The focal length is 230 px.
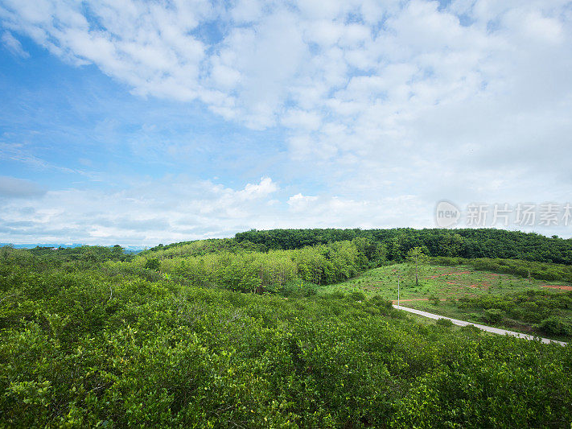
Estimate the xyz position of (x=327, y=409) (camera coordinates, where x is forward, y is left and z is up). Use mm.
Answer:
(8868, -1660, -7672)

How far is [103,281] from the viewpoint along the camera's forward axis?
22.1 metres

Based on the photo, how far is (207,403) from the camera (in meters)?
7.10

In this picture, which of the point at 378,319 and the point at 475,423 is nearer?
the point at 475,423

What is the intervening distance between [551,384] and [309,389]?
8.20 m

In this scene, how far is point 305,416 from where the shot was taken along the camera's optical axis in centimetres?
791

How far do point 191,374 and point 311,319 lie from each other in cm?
1143

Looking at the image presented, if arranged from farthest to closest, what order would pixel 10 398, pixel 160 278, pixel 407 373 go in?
pixel 160 278
pixel 407 373
pixel 10 398

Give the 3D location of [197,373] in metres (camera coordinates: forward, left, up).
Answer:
(7.98, 3.02, -5.55)

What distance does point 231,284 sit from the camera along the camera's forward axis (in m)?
62.2

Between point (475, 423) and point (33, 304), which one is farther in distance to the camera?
point (33, 304)

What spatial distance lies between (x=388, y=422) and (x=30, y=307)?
1753cm

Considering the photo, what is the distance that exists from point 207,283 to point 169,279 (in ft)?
57.1

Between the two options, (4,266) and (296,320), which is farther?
(4,266)

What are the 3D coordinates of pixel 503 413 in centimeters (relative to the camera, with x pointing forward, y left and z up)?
(670, -659, -607)

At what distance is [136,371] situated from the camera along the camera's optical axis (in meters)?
7.11

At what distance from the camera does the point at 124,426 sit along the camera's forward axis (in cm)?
608

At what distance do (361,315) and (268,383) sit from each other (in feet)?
69.3

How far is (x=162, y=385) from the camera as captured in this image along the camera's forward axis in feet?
23.8

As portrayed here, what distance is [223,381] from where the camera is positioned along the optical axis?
7383 mm

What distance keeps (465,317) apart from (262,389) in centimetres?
4726

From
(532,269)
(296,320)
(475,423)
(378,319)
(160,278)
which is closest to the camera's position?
(475,423)

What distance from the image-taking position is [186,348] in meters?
8.69
